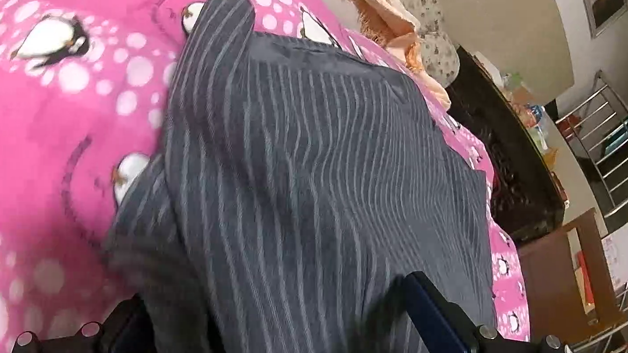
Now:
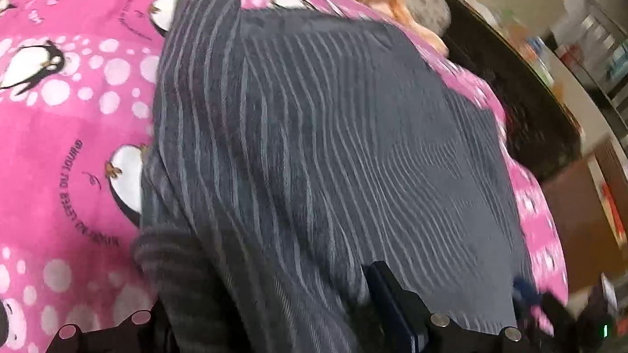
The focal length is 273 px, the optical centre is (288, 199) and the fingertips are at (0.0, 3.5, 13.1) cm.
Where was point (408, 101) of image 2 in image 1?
[409, 155]
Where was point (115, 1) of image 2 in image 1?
out of view
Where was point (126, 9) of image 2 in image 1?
[160, 5]
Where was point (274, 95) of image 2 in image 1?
[289, 127]
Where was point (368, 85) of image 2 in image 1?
[375, 133]
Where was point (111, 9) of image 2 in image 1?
[145, 1]
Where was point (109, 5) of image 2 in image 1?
out of view
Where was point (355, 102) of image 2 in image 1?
[360, 148]
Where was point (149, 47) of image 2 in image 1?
[174, 52]
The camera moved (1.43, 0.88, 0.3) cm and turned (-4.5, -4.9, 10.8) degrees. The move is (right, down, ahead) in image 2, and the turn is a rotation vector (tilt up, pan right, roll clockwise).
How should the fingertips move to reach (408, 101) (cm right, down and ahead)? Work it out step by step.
Same point in image 1: (409, 155)
Lens distortion: too large to triangulate
Depth by eye ≈ 21.2 cm
Right of the camera ≈ 10.5 cm
Down from the camera ≈ -8.6 cm
From the fingertips = (right, down, depth) − fingertips = (10.5, -8.6, 21.2) − (0.0, 3.5, 13.1) = (10.5, -12.1, 8.1) cm
Between the fingers? no
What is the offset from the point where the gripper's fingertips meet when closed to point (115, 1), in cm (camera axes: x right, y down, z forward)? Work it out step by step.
Same point in image 1: out of view, so can't triangulate
Depth by eye ≈ 13.2 cm
Right of the camera ≈ -13.1 cm
Down from the camera ≈ -15.0 cm
From the fingertips = (right, down, depth) − fingertips = (-13.1, -15.0, 13.2) − (0.0, 3.5, 13.1) = (-13.1, -18.5, 0.1) cm
Between the fingers? no
